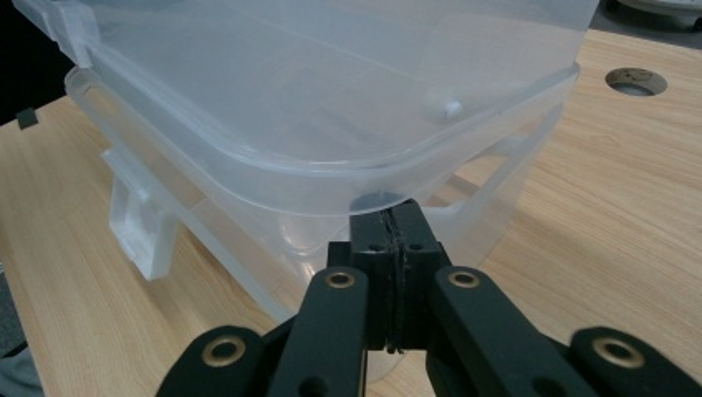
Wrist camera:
For the surface at (363, 280) and the surface at (633, 225), which is farther from the camera?
The surface at (633, 225)
At what distance from the camera does the surface at (40, 328) appear?
25.1 centimeters
Which is the more faraway one, the surface at (636, 68) or the surface at (356, 275)?
The surface at (636, 68)
